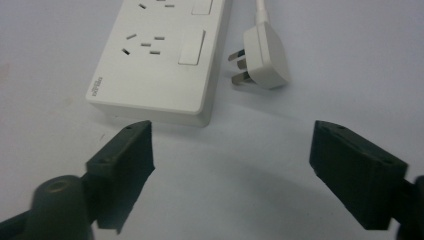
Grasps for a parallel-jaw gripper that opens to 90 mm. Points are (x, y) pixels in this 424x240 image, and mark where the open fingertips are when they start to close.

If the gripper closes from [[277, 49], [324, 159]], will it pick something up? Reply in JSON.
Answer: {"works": false, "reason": "finger_hits_object"}

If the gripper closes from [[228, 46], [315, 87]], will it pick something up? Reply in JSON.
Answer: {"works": false, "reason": "slips"}

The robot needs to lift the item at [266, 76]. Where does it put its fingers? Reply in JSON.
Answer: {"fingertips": [[250, 23], [287, 118]]}

